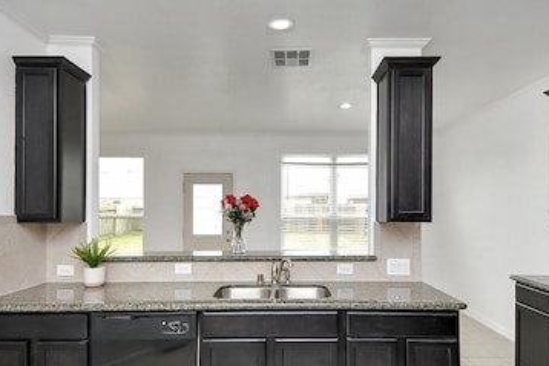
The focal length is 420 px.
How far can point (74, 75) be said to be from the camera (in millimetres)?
3043

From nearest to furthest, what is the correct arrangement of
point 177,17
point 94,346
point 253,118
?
1. point 94,346
2. point 177,17
3. point 253,118

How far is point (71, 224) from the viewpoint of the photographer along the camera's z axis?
10.4 feet

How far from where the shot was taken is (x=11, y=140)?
2.90m

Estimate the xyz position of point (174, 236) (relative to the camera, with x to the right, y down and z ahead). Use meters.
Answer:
(-1.67, 0.92, 7.03)

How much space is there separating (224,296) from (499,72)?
10.8ft

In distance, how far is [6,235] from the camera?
109 inches

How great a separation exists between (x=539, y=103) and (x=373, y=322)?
10.4 feet

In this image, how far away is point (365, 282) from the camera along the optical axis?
311 centimetres

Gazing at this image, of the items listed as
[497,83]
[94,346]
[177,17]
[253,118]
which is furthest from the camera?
[253,118]

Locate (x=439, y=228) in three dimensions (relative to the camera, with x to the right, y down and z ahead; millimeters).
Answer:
(2721, 773, 6737)

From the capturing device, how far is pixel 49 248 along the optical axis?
3.18 metres

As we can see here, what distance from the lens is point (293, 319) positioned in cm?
248

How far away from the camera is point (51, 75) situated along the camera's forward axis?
286 cm

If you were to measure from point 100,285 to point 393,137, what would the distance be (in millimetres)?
2312

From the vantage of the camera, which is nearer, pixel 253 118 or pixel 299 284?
pixel 299 284

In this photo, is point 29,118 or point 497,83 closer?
point 29,118

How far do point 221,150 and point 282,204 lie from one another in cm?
139

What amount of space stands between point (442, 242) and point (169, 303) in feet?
17.5

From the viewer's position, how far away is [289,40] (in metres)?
3.28

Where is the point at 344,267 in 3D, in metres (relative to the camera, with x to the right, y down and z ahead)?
(0.54, 0.66, 3.16)

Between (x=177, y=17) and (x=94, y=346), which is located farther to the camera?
(x=177, y=17)

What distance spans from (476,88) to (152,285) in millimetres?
3817
